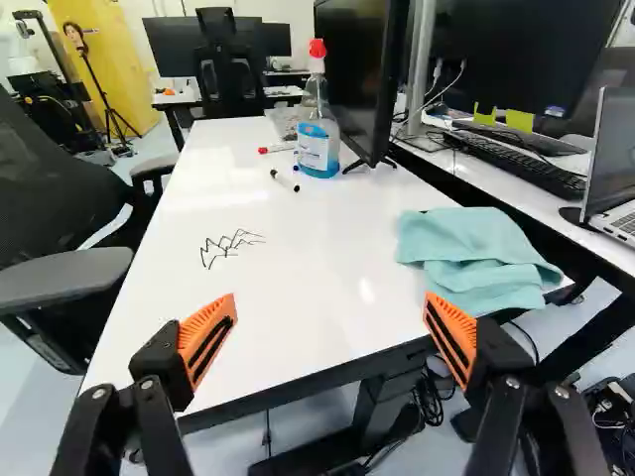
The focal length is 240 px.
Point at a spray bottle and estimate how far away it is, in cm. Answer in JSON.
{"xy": [317, 139], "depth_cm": 53.8}
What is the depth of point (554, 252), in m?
0.420
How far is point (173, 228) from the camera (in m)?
0.422
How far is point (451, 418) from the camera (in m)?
0.850
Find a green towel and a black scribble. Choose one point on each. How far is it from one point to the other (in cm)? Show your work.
Green towel: at (475, 257), depth ≈ 31.6 cm
Black scribble: at (227, 247), depth ≈ 38.2 cm
Gap in the image plane ≈ 35.9 cm
Depth gap = 38.2 - 31.6 = 6.6 cm
Straight-line distance = sqrt(gap in the image plane^2 + depth gap^2) = sqrt(35.9^2 + 6.6^2) = 36.5 cm
